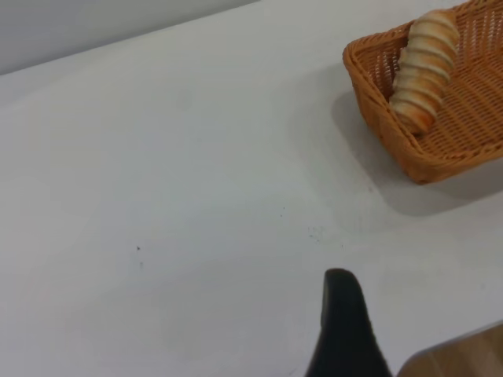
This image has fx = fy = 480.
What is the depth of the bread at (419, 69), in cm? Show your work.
True span ≈ 6.1 cm
Opposite edges: (398, 64), (451, 77)
Apparent span = √((451 − 398)² + (77 − 64)²) = 55 px
Depth = focal length × true span ÷ apparent span = 480 × 6.1 ÷ 55 = 53.2 cm
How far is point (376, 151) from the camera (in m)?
0.588
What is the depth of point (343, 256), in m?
0.515
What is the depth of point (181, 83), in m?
0.681
